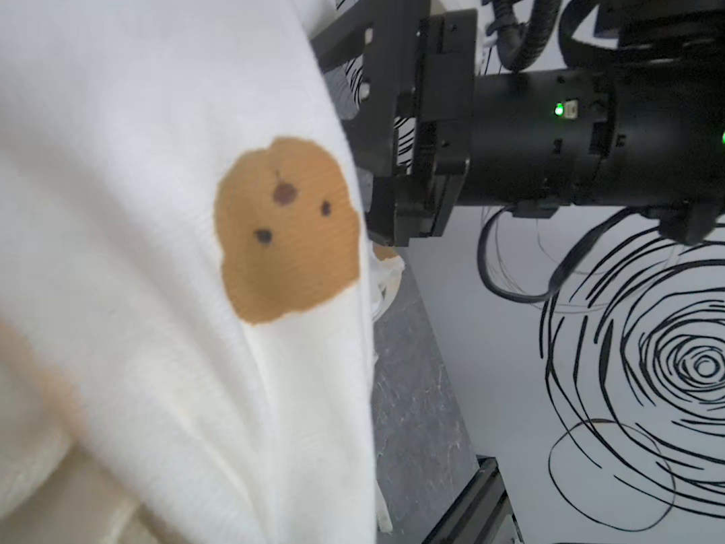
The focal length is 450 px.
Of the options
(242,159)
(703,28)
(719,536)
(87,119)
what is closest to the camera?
(87,119)

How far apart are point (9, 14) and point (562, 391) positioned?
0.63m

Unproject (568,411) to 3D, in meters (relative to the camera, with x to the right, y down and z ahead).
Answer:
(0.238, 0.160, 0.605)

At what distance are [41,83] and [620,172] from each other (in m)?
0.22

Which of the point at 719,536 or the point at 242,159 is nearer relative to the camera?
the point at 242,159

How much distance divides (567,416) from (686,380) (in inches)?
4.57

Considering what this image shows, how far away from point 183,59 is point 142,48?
11mm

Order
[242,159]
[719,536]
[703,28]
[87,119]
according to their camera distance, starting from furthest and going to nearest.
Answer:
[719,536] → [703,28] → [242,159] → [87,119]

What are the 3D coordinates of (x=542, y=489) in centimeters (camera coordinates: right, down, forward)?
(21.7, 25.8, 61.6)

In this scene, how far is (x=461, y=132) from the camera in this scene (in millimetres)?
199

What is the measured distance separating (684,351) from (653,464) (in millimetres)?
121

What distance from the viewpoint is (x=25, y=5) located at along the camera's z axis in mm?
89

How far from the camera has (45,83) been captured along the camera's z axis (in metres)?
0.09

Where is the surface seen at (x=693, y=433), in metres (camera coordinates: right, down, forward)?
(0.336, 0.163, 0.558)

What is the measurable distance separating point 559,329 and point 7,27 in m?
0.61

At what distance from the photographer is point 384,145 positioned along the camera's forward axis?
0.658 feet

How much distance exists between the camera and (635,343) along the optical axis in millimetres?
579

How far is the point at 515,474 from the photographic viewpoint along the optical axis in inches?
24.74

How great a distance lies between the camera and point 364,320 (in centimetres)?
13.9

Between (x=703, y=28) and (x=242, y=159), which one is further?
(x=703, y=28)

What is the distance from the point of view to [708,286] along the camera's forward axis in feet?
1.81

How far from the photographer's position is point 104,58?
0.10 m

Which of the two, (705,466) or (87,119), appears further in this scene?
(705,466)
